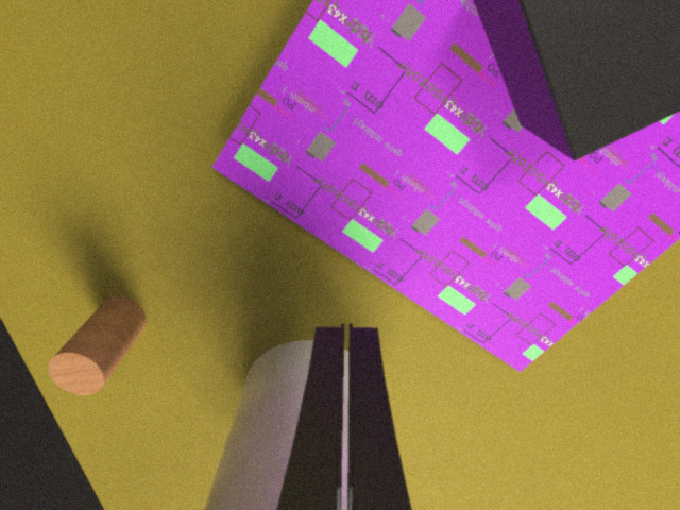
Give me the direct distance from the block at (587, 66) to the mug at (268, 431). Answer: 15.7 cm
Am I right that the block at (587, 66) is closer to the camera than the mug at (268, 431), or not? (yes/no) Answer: yes
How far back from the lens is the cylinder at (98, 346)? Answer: 18.8 cm
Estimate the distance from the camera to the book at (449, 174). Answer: 17.4 cm
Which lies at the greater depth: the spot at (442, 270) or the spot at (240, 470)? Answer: the spot at (442, 270)
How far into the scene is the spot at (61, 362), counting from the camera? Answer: 18.3 cm
